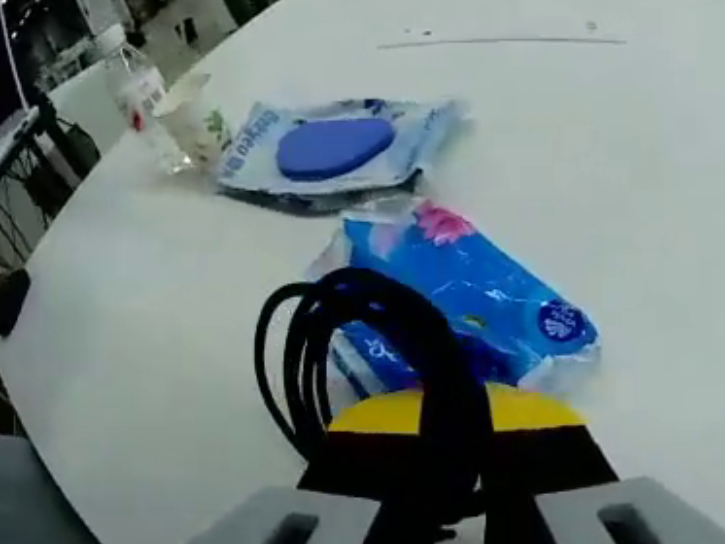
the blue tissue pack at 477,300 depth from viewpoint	7.5 in.
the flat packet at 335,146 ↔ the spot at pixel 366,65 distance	6.9 in.
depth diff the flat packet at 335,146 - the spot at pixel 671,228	5.2 in.
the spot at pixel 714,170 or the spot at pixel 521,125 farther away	The spot at pixel 521,125.
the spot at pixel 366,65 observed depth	16.7 in.
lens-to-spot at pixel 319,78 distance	17.4 in.
